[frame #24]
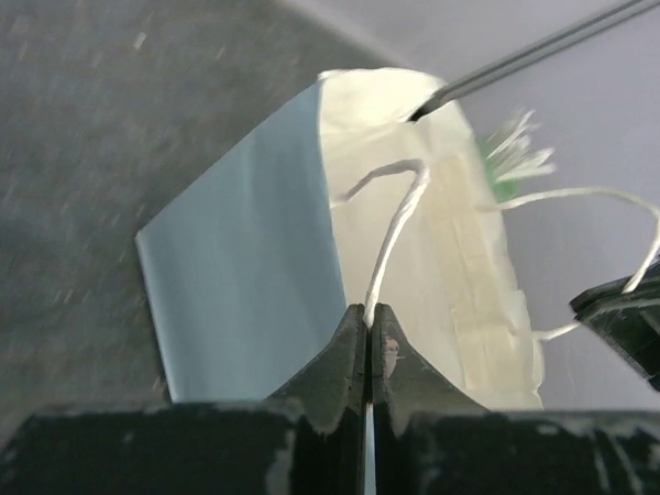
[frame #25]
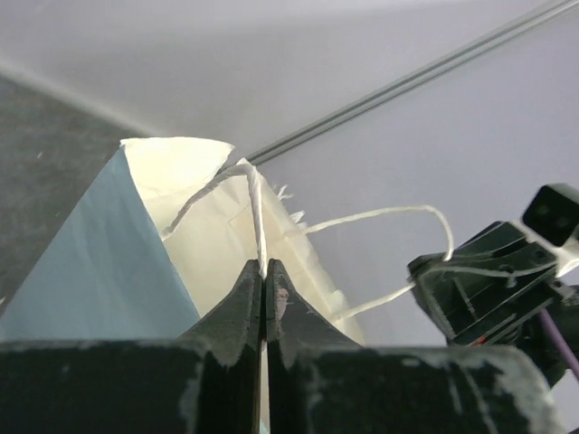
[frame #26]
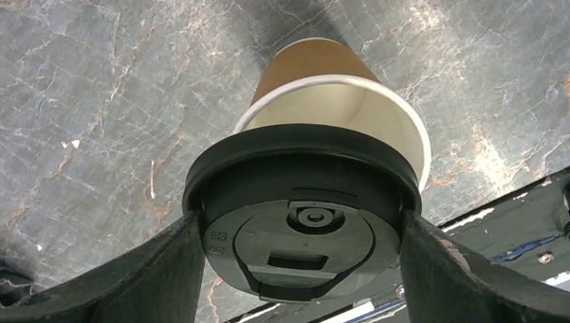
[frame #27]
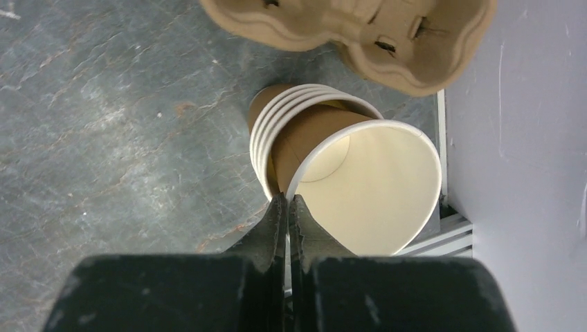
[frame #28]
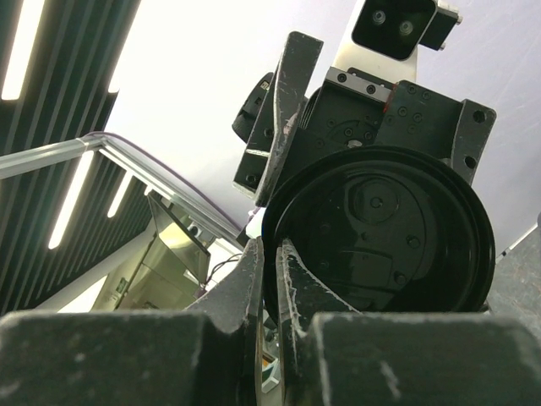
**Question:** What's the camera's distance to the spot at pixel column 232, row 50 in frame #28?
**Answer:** ~81.0cm

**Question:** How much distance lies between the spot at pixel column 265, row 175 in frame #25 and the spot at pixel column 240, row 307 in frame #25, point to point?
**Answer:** ~99.5cm

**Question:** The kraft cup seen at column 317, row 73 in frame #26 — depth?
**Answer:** ~15.7cm

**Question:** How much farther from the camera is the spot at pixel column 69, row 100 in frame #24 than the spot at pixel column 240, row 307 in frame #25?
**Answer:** 34.0cm

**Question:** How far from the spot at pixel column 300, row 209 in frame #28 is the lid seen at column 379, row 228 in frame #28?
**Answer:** ~3.5cm

